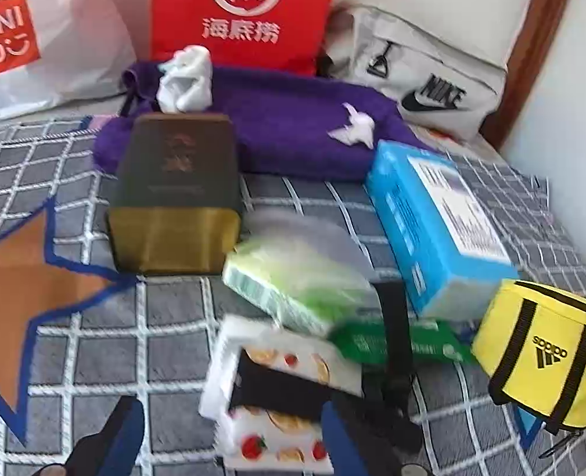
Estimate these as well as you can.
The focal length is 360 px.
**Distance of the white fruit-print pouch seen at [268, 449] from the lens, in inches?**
About 5.3 in.

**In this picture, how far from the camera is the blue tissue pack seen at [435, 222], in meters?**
About 0.252 m.

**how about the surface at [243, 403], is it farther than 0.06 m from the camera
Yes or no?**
Yes.

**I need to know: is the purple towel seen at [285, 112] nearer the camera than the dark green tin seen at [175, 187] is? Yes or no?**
No.

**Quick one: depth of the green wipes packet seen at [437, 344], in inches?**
About 9.2 in.

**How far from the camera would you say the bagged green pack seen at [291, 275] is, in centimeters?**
About 19.8 cm.

